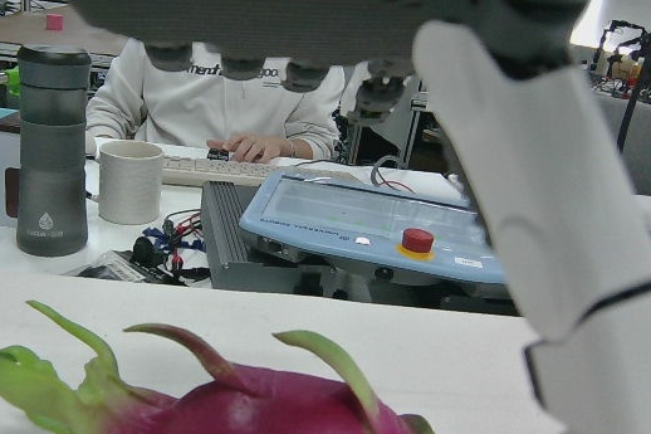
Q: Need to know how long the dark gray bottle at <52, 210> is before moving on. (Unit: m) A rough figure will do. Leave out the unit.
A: 0.23
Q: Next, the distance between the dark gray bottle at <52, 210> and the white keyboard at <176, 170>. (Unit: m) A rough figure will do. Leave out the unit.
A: 0.31
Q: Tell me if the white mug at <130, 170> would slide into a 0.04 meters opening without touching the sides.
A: nope
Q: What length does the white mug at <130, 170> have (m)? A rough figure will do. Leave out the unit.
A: 0.12
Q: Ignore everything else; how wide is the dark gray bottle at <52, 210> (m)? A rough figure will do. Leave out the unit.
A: 0.07
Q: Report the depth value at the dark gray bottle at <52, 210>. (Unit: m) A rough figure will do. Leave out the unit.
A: 0.65
